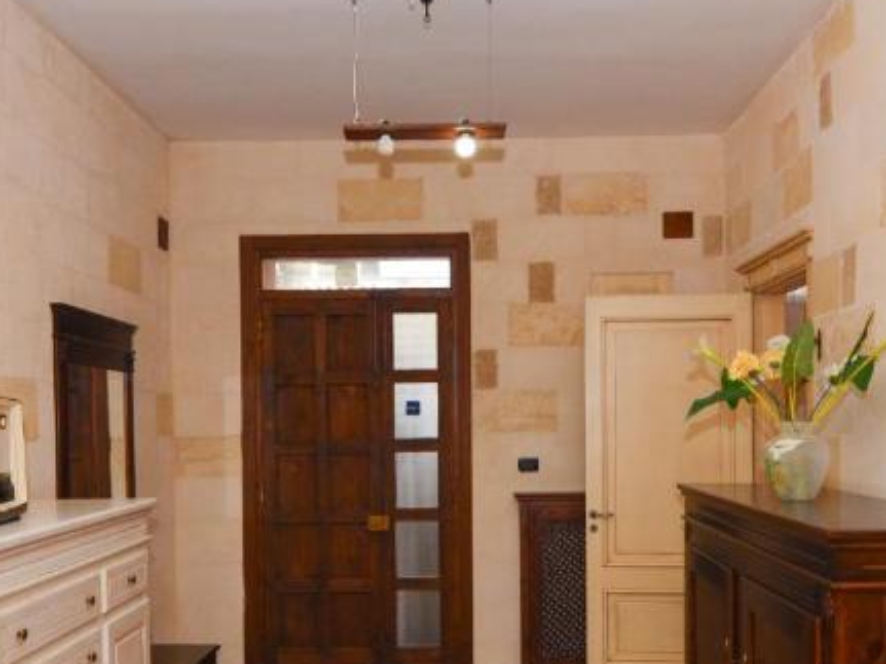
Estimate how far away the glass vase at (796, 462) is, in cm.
302.8
